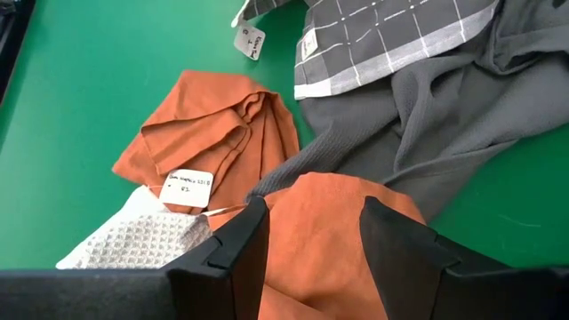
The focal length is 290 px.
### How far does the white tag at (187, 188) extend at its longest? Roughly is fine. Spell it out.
Five centimetres

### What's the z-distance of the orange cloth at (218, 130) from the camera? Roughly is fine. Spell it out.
Twenty-nine centimetres

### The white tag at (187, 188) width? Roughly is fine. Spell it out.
Three centimetres

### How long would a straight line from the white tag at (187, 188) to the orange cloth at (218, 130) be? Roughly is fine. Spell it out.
Seven centimetres

